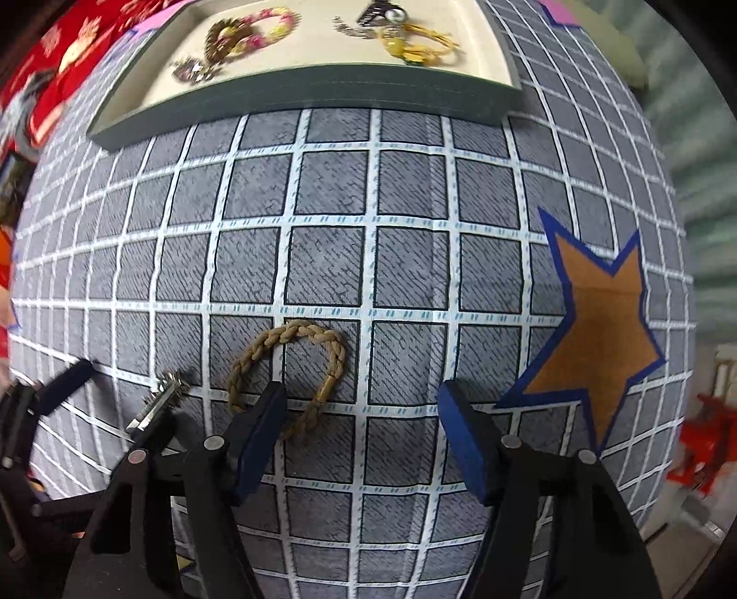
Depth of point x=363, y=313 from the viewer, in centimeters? It's roughly 10.5cm from the lens.
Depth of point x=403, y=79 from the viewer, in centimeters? It's roughly 9.2cm from the lens.
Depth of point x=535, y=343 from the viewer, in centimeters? It's roughly 10.4cm from the lens.
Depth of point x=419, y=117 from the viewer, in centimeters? It's roughly 10.9cm from the lens.
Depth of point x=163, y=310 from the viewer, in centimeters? It's roughly 10.5cm from the lens.
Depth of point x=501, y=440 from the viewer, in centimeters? It's roughly 6.7cm from the lens.
